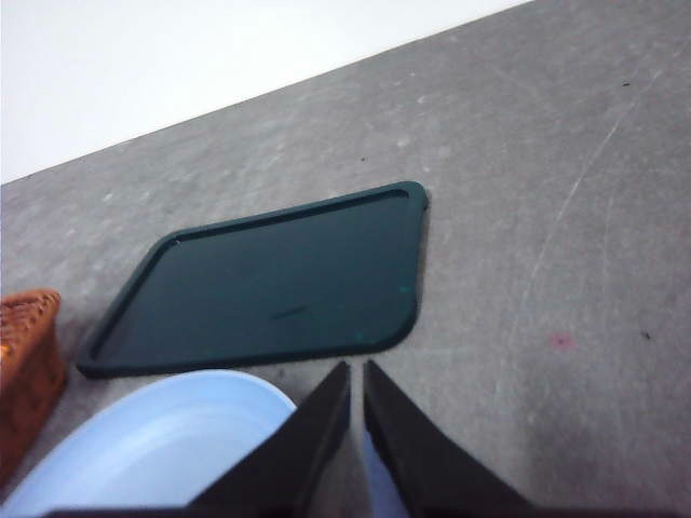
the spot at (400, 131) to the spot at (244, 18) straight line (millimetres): 350
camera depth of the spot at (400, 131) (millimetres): 484
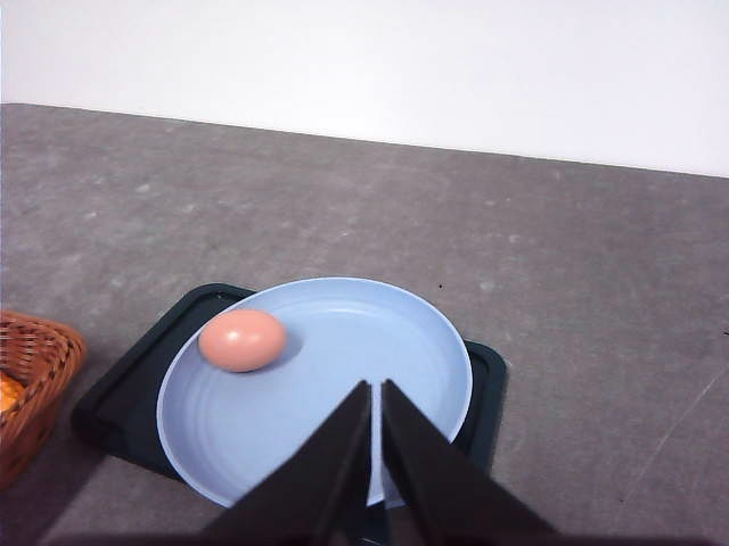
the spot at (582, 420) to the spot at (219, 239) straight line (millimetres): 370
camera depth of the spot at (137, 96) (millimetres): 789
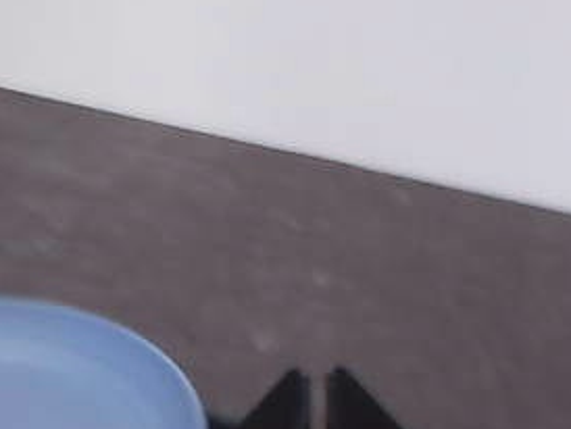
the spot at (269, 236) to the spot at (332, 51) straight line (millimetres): 186
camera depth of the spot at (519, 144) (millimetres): 741
